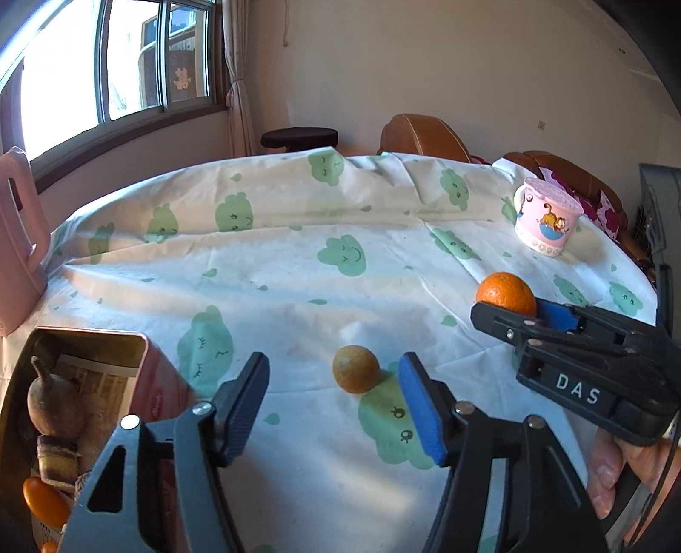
Distance (the surface at (205,234), the surface at (261,288)) (millimetres) = 109
estimated 3D distance, the surface at (431,81) to the surface at (293,149) (millimetres) = 1367
distant one of the surface at (261,288), the surface at (431,81) = surface at (431,81)
the surface at (348,146) distance from lens (millimetres) = 2100
nearer item, the surface at (373,312) vs the surface at (155,358) = surface at (155,358)
